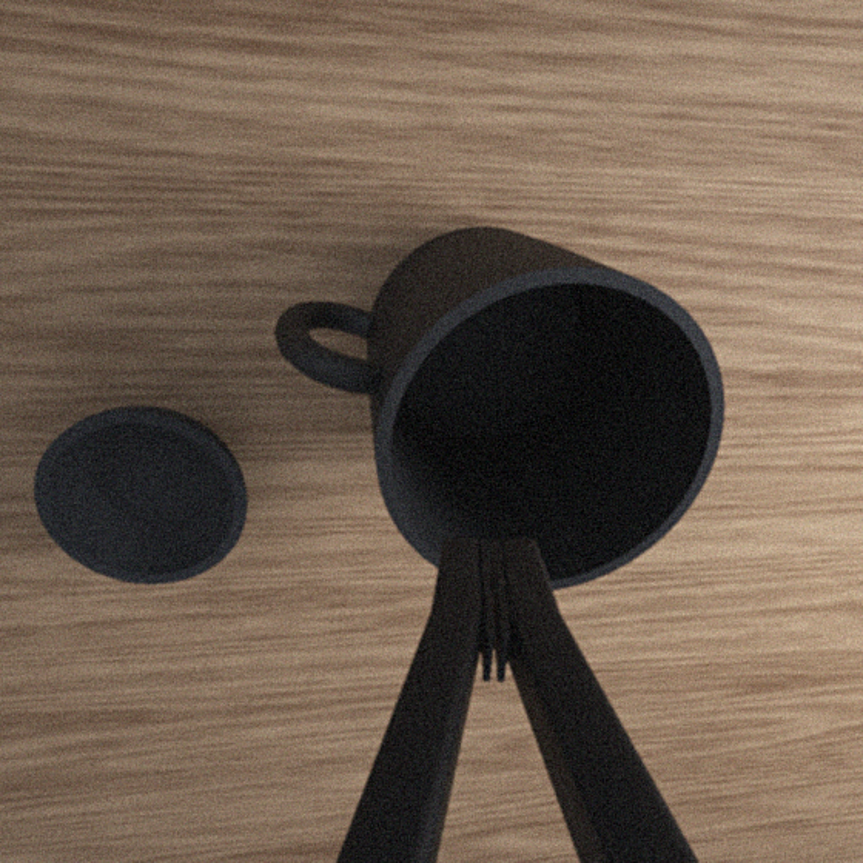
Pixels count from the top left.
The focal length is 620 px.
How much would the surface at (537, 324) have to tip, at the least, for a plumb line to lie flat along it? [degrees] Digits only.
90
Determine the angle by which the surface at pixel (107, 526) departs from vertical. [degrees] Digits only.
28
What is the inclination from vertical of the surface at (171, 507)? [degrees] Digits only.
90
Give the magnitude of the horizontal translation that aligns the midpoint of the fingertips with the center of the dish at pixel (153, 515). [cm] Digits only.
12
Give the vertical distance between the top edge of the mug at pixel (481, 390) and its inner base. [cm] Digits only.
10
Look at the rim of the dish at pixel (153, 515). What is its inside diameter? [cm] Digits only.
7
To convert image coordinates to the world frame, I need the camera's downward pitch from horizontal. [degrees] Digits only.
64
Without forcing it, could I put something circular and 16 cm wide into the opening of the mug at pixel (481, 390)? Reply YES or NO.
NO
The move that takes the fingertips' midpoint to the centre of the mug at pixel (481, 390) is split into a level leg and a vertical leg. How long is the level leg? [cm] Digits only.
3
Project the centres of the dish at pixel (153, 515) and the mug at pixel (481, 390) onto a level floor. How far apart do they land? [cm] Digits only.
15
